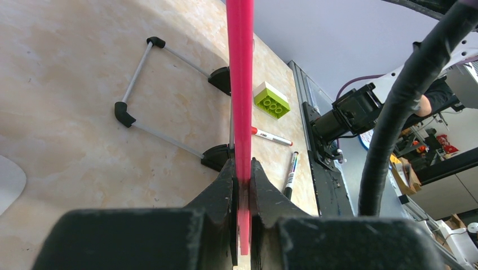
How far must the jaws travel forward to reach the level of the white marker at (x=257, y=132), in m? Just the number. 0.167
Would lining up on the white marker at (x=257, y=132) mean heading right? Yes
